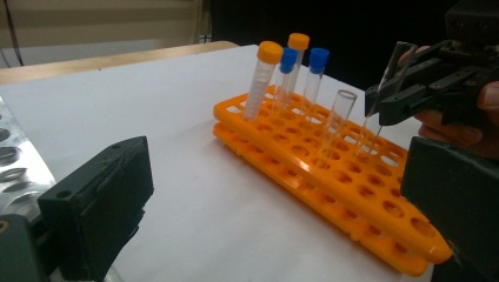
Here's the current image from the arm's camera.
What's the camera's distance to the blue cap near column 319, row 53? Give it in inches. Close to 9.0 in.
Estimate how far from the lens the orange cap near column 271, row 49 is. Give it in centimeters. Its depth is about 21.0 cm.
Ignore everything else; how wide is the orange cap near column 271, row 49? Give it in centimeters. Around 2.0 cm, I'd say.
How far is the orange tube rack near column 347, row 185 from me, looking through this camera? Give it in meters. Its depth is about 0.212 m.
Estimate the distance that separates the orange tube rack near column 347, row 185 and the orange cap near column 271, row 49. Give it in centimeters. Roughly 12.9 cm.
